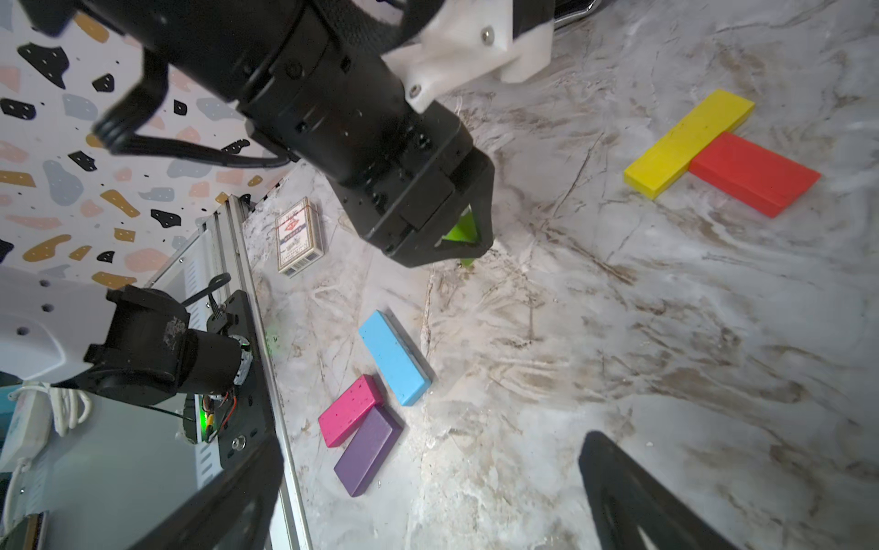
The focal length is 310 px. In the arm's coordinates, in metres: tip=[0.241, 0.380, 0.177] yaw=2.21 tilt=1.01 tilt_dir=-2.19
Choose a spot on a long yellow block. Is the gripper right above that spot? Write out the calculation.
Long yellow block: at (718, 115)
Where the gripper would land: (529, 447)
Gap right in the image ≈ 0.170 m
Gap up in the image ≈ 0.207 m
Image right, in the arm's axes = (cos(yaw), sin(yaw)) = (cos(2.21), sin(2.21)) = (-0.597, 0.803)
Image up, in the arm's axes = (-sin(yaw), cos(yaw)) = (-0.803, -0.597)
Move = gap right × image right + gap up × image up = 0.170 × (-0.597, 0.803) + 0.207 × (-0.803, -0.597) = (-0.268, 0.013) m
Target = tip + move = (0.241, 0.380) + (-0.268, 0.013) = (-0.027, 0.393) m
Length of the move = √((-0.268)² + 0.013²) = 0.268 m
Lined up (within 0.02 m)? 0.268 ≥ 0.02, so no
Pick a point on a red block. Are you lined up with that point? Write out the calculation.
Red block: at (746, 170)
Where the gripper would land: (529, 447)
Gap right in the image ≈ 0.169 m
Gap up in the image ≈ 0.157 m
Image right, in the arm's axes = (cos(yaw), sin(yaw)) = (cos(2.21), sin(2.21)) = (-0.597, 0.803)
Image up, in the arm's axes = (-sin(yaw), cos(yaw)) = (-0.803, -0.597)
Move = gap right × image right + gap up × image up = 0.169 × (-0.597, 0.803) + 0.157 × (-0.803, -0.597) = (-0.227, 0.042) m
Target = tip + move = (0.241, 0.380) + (-0.227, 0.042) = (0.014, 0.422) m
Length of the move = √((-0.227)² + 0.042²) = 0.231 m
Lined up (within 0.02 m)? 0.231 ≥ 0.02, so no
